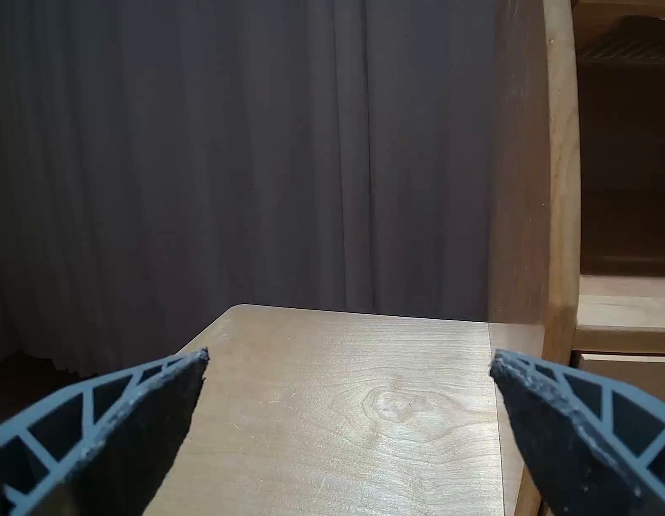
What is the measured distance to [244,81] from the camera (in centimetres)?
108.0

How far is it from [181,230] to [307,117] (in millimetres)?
546

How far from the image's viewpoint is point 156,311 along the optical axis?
4.655 feet

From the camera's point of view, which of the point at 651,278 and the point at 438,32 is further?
the point at 438,32

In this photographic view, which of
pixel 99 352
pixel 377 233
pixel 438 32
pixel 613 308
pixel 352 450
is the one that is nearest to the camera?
pixel 613 308

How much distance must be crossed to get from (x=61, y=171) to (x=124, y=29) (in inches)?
21.57

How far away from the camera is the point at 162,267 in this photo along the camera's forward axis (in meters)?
1.348

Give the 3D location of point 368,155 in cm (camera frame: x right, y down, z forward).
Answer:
(9.1, -26.6, 103.9)

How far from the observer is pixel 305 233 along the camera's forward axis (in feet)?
3.801

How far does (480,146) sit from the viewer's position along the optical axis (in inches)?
37.46

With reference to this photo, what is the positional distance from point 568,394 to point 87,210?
161.1 centimetres

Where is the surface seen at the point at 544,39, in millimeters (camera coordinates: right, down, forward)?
(109, -113, 189)

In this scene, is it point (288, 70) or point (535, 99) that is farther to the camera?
point (288, 70)

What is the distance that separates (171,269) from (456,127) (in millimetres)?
984

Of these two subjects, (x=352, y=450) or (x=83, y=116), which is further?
(x=83, y=116)

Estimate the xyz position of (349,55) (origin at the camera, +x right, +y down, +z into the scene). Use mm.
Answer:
(38, -502, 977)

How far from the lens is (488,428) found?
348 mm

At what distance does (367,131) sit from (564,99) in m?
0.873

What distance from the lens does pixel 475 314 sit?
1083 millimetres

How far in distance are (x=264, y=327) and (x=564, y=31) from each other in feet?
1.572

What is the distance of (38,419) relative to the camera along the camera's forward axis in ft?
0.221

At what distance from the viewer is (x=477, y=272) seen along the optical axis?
1.046 metres

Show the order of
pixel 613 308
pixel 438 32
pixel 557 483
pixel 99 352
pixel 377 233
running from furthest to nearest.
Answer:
pixel 99 352, pixel 377 233, pixel 438 32, pixel 613 308, pixel 557 483
